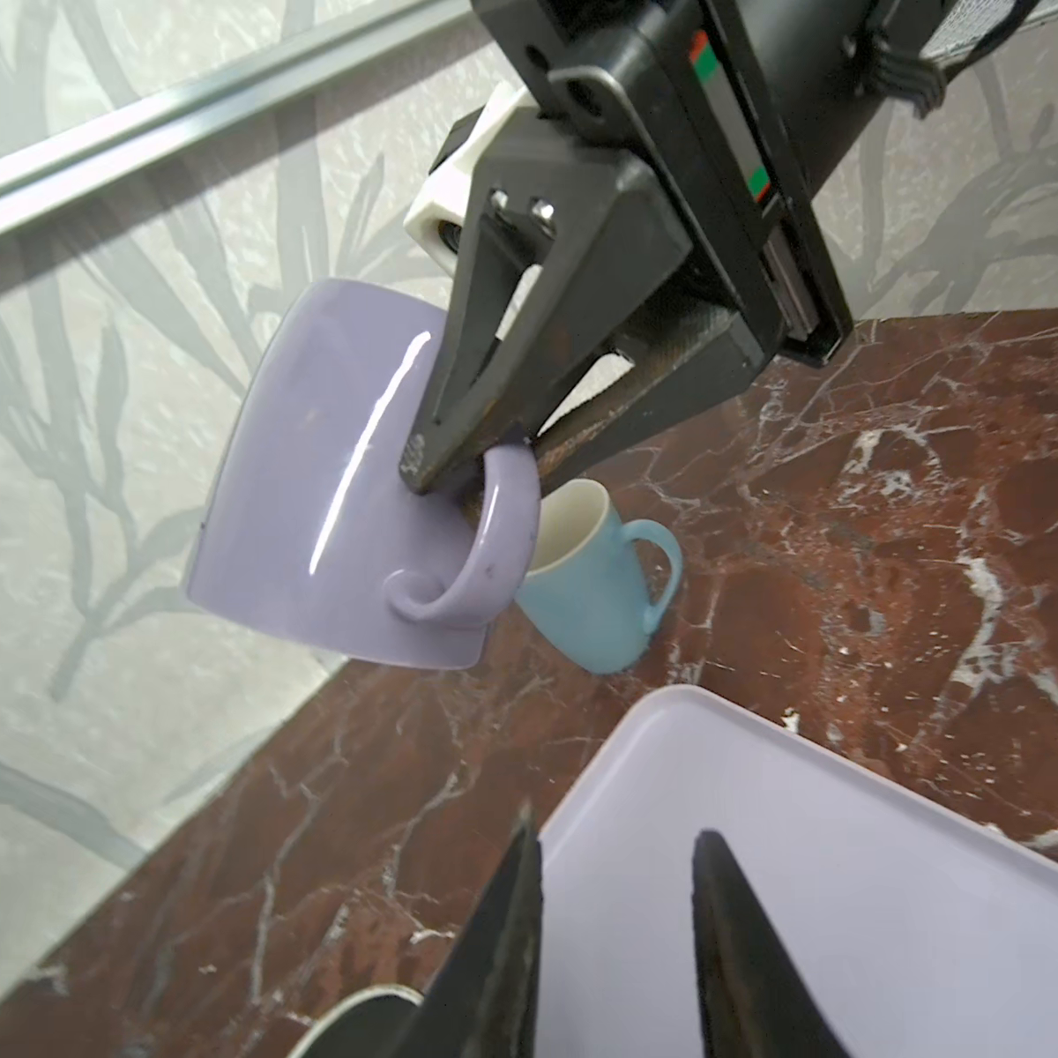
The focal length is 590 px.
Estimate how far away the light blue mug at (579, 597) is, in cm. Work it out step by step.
Real size ≈ 9.2 cm
Edges: (550, 642), (630, 521)
Apparent size = √((630 − 550)² + (642 − 521)²) = 145 px
Distance from the camera = focal length × real size / apparent size = 590 × 9.2 / 145 = 37.4 cm
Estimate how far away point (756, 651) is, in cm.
36.5
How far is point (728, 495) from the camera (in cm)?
48.9
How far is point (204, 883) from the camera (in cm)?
42.3
